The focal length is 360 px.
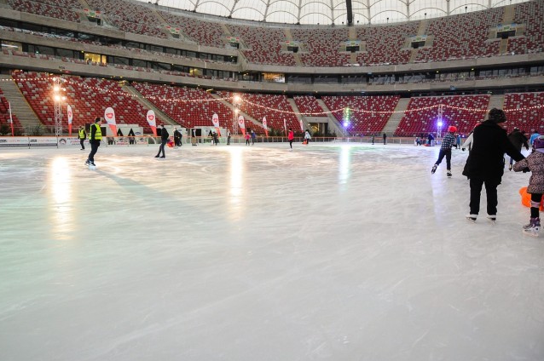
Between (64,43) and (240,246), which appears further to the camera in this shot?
(64,43)

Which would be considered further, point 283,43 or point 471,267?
point 283,43

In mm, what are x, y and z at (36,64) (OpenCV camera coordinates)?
(-23830, -11758, 34159)

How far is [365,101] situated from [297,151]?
1259 inches

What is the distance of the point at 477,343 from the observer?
7.52ft

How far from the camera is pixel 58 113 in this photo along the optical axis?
27.8 metres

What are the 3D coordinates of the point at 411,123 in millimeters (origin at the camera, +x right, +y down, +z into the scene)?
(17306, -7161, 45922)

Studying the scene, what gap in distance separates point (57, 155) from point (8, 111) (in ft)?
48.9

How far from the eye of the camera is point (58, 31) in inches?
1519

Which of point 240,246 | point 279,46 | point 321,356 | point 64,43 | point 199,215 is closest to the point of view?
point 321,356

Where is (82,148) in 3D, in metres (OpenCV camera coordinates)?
(-11.70, -1.97, 21.21)

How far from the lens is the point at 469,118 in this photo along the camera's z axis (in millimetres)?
43274

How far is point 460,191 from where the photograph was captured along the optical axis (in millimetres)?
8233

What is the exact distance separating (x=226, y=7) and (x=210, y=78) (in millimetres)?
12722

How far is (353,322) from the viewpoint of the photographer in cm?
244

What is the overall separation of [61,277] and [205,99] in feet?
142

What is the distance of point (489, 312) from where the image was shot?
8.85 feet

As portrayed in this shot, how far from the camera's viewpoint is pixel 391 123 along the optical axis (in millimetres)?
47502

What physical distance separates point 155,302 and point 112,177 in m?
7.87

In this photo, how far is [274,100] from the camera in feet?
168

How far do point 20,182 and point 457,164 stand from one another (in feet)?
52.7

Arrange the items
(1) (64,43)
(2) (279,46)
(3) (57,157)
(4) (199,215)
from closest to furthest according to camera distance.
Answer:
(4) (199,215) → (3) (57,157) → (1) (64,43) → (2) (279,46)

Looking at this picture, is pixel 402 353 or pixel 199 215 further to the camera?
pixel 199 215
